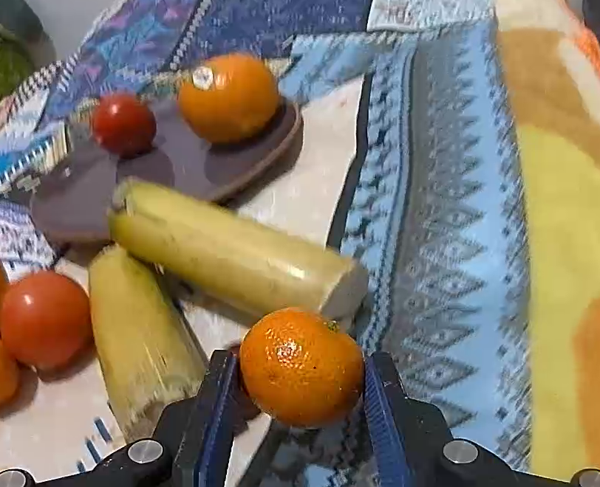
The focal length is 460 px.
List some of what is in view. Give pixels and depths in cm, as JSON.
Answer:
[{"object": "small mandarin", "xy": [301, 365], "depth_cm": 10.5}]

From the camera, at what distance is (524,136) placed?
0.19 metres

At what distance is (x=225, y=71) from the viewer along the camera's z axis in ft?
0.90

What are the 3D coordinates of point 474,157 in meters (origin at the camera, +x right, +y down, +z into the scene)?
(0.078, -0.039, 0.193)

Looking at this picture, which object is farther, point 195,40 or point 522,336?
point 195,40

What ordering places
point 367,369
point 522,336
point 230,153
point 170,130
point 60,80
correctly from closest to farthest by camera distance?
point 367,369, point 522,336, point 230,153, point 170,130, point 60,80

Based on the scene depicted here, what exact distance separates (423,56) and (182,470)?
0.854ft

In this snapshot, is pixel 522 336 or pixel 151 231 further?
pixel 151 231

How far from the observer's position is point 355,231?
20.3cm

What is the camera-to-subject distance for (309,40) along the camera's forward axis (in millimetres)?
403

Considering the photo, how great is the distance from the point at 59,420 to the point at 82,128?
1.001ft

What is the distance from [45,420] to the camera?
16.7 centimetres

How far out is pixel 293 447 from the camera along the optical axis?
14.0cm

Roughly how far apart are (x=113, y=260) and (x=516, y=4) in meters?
0.45

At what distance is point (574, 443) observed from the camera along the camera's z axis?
0.11 metres

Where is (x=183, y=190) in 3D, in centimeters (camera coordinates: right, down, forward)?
(-7.1, -3.3, 27.4)

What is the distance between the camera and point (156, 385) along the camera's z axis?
136mm

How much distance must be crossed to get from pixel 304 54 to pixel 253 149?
0.15 meters
